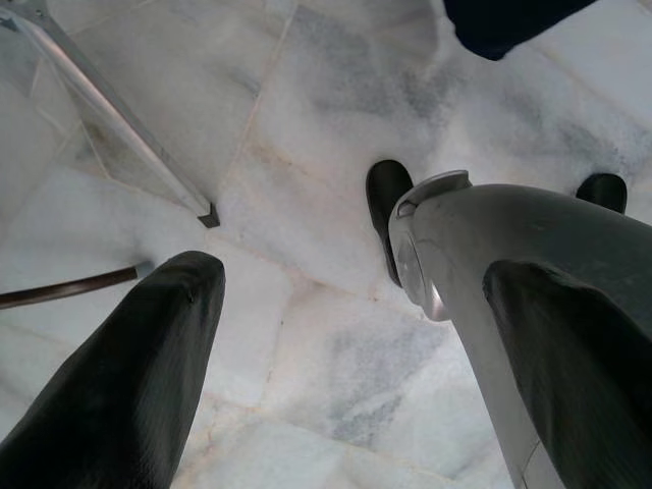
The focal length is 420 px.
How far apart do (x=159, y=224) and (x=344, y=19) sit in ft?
1.309

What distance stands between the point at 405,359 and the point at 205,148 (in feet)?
1.450

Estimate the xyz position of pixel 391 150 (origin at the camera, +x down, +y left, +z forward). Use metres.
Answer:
(-0.136, -0.092, 0.596)

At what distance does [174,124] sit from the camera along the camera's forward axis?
598mm

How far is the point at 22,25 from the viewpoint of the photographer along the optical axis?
30.3cm

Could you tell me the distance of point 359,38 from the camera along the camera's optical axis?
57.1 cm

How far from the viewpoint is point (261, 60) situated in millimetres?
580

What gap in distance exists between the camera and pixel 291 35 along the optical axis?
0.573 m

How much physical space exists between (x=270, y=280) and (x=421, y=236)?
41.4 centimetres

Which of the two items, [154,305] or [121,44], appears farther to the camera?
[121,44]

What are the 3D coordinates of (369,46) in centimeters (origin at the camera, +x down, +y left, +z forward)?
(-27.5, -5.7, 57.2)

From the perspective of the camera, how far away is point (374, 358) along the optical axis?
25.51 inches

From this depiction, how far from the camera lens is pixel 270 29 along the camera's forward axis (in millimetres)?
572

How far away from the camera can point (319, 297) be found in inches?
25.02

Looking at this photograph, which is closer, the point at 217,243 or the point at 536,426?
the point at 536,426

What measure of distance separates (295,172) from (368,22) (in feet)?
0.751

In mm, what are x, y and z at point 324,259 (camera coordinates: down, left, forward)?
(23, 6, 626)

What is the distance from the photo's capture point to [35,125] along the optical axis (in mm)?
603

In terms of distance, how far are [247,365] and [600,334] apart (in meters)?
0.643

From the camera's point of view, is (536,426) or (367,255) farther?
(367,255)

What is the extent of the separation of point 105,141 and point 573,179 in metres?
0.686
